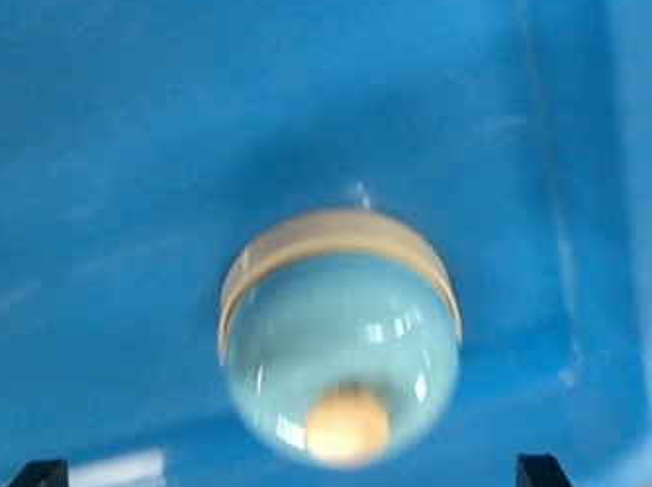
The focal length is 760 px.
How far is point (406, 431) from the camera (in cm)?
18.2
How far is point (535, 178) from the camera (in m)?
0.198
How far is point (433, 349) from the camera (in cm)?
18.2
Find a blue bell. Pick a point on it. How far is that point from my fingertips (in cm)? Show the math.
Where the fingertips would meet: at (293, 472), depth ≈ 16.4 cm
Blue bell: at (341, 362), depth ≈ 17.4 cm
Forward = object depth − fingertip depth = 17.4 − 16.4 = 1.0 cm
Right of the fingertips ≈ 1.0 cm
Down from the fingertips ≈ -2.2 cm
Distance = √(forward² + right² + down²) = √(1.0² + 1.0² + (-2.2)²) = 2.6 cm
